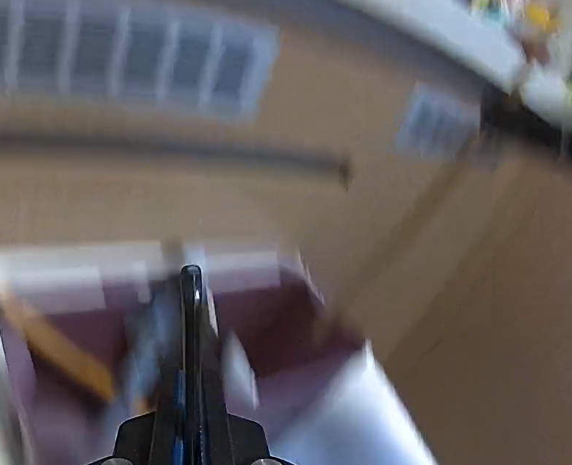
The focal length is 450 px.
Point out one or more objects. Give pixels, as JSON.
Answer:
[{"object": "slim metal utensil", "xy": [192, 342]}]

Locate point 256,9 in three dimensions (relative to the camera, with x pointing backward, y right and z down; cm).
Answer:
(-32.5, -1.6, -17.4)

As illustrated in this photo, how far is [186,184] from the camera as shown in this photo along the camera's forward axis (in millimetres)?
391

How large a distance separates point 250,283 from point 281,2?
22.6 cm

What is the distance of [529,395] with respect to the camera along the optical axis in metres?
0.702

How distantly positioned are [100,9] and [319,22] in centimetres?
18.5

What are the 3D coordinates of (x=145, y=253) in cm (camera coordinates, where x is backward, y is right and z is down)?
(-41.1, -13.2, 1.9)

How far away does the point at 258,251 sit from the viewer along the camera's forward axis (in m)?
0.494

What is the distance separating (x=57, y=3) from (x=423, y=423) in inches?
37.75

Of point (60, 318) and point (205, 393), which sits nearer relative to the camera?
point (205, 393)

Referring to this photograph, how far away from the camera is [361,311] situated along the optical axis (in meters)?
0.718

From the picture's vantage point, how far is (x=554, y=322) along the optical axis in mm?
676

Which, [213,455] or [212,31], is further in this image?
[212,31]

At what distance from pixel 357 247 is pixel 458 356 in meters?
0.409

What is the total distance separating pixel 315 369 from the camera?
23.5 cm

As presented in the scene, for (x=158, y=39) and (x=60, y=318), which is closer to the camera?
(x=60, y=318)

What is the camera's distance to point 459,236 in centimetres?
75.1

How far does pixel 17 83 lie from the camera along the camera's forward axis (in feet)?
0.843
